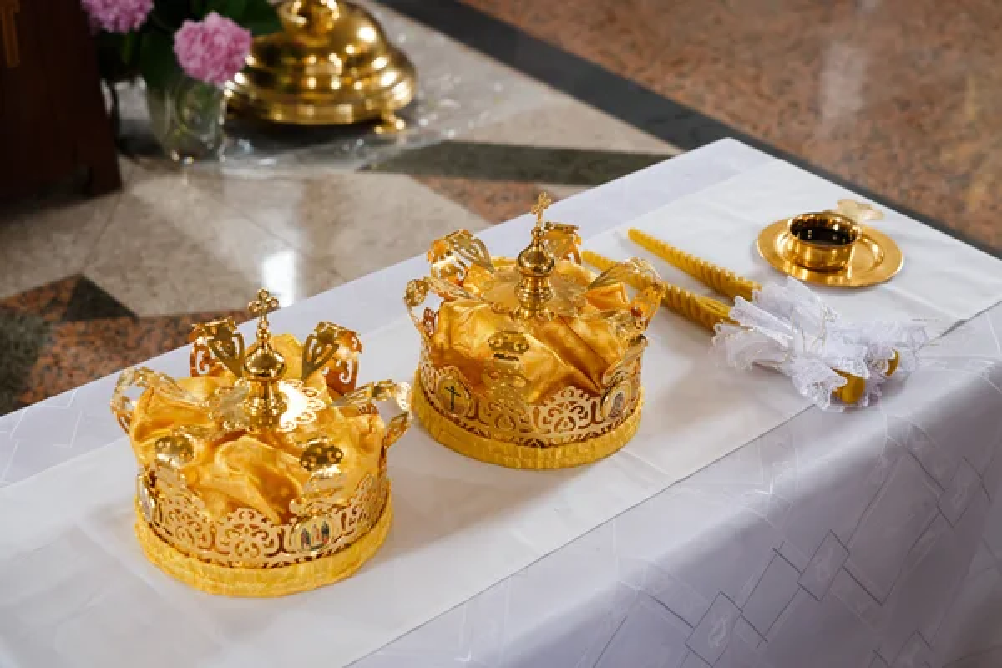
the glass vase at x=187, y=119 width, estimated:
0.13m.
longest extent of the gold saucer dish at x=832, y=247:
0.14m.
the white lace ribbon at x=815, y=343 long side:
0.18m.
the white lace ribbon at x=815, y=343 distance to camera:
1.95m.
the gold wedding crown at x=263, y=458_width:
0.23m.
